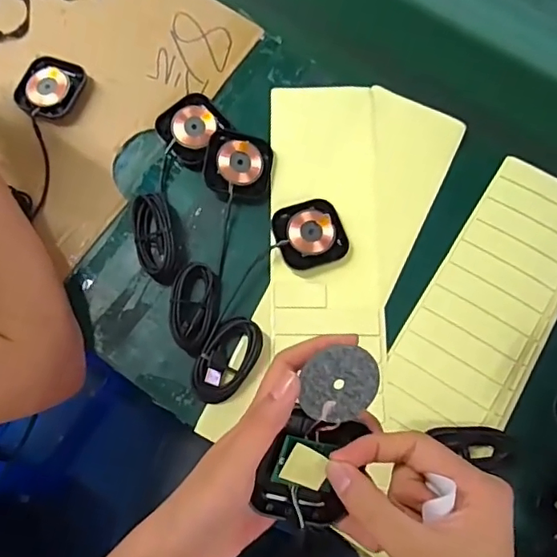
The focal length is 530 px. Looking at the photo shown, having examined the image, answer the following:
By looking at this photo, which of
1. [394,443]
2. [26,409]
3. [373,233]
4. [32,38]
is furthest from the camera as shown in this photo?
[32,38]

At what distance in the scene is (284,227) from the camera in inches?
18.40

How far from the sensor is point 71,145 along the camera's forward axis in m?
0.49

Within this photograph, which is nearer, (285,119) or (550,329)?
(550,329)

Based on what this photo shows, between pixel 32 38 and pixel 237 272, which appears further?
pixel 32 38

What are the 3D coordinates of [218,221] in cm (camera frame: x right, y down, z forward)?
(-5.4, -5.1, 47.7)

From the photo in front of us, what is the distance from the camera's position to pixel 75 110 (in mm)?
501

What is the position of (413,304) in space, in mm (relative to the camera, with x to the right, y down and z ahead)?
(116, 23, 461)

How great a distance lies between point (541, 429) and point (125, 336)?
350mm

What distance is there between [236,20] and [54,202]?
0.25 m

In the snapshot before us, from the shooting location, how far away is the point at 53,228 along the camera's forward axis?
469 mm

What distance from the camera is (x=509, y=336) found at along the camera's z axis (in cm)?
44.6

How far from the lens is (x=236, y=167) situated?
0.48m

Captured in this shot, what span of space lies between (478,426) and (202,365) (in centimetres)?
22.9

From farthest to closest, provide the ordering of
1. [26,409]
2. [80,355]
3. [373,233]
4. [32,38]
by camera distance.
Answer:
[32,38]
[373,233]
[80,355]
[26,409]

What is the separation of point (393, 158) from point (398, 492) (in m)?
0.33

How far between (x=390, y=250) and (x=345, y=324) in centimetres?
8.0

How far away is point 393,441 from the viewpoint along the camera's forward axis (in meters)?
0.26

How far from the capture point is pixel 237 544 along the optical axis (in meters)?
0.28

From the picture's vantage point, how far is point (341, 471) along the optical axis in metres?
0.25

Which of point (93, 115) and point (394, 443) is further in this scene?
point (93, 115)

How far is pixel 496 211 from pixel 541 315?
99 millimetres

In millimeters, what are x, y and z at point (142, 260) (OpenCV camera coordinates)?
(-121, -16, 463)
